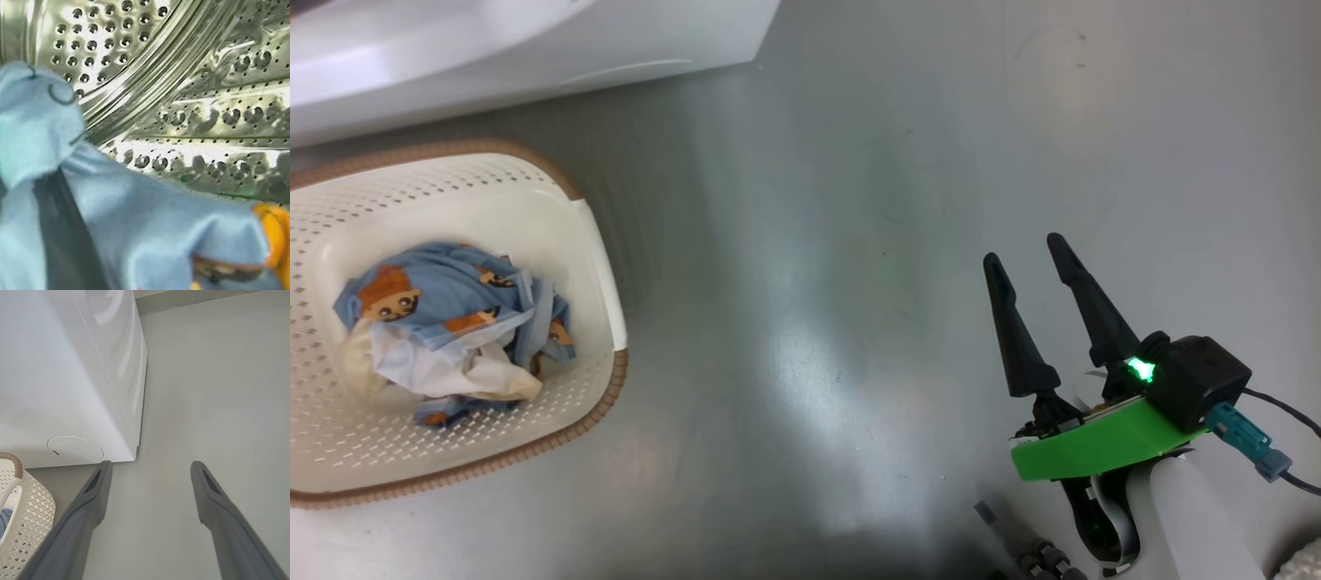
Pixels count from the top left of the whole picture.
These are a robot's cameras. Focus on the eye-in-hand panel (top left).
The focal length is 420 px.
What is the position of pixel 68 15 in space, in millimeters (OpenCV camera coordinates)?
(-64, -112, 358)

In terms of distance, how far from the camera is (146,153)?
1.264ft

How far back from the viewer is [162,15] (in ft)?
1.29

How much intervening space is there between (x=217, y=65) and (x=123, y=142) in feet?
0.35

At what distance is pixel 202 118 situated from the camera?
14.63 inches

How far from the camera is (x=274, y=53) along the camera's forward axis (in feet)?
1.12

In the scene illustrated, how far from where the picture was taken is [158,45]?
405mm

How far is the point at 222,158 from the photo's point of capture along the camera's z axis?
344 mm

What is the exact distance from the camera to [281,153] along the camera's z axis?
31.7 cm

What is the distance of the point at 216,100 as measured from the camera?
1.218 ft

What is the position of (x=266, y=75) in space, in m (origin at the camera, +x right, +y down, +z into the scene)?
(0.088, -0.053, 0.343)

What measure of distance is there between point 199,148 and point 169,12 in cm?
12.8

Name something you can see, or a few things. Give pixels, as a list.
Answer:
- light blue garment [170, 251]
